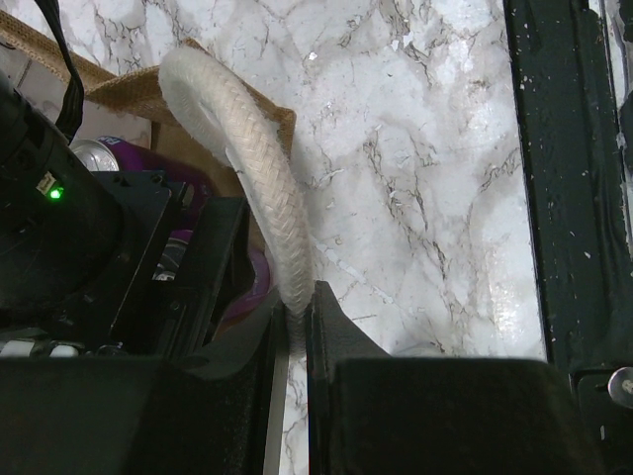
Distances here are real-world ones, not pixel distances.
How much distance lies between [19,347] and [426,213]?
10.34 inches

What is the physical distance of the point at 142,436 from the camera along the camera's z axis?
2.9 cm

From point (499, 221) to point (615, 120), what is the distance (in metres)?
0.107

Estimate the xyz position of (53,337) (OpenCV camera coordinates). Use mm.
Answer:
(-93, 33, 135)

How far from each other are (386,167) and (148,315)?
219 millimetres

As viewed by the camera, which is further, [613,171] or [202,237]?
[613,171]

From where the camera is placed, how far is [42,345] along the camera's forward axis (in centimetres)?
13.4

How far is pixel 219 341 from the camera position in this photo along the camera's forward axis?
8.7 cm

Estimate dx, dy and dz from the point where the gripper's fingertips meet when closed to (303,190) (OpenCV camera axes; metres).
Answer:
(-0.007, -0.062, 0.176)

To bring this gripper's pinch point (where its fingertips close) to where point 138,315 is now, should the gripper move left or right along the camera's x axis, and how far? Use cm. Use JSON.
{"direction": "left", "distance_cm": 6.4}

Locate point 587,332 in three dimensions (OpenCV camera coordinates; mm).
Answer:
(198, 67, 284)

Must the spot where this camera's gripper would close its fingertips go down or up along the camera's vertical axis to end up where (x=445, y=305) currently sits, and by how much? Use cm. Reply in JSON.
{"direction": "down", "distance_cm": 3.1}

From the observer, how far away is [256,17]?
0.332 meters

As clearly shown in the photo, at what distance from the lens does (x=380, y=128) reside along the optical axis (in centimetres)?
31.2

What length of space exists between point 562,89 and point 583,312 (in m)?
0.166

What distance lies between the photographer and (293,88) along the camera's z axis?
326 mm

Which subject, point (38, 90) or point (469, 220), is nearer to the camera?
point (38, 90)

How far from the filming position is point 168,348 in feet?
0.468

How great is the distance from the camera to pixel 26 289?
127 millimetres

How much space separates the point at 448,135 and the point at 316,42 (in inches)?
5.30

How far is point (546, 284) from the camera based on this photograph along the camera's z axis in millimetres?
290

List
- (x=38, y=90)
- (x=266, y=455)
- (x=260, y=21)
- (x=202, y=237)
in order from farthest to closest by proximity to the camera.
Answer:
(x=260, y=21) → (x=38, y=90) → (x=202, y=237) → (x=266, y=455)

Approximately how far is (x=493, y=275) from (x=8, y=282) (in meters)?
0.291

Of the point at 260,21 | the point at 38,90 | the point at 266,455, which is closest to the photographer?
the point at 266,455

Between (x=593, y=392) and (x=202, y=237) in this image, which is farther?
(x=593, y=392)

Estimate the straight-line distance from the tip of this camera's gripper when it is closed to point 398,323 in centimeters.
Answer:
18.3

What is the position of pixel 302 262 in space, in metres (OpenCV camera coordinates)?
(-0.005, 0.006, 0.109)
